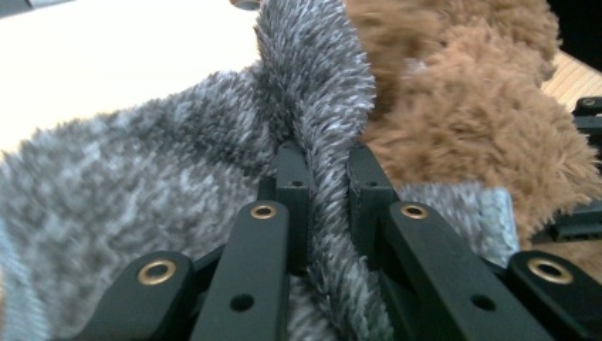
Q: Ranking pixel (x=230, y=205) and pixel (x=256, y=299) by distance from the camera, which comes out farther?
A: pixel (x=230, y=205)
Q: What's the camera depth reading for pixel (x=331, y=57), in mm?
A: 111
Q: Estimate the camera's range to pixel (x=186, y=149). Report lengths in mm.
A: 142
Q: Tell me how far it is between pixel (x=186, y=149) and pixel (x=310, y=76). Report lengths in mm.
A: 68
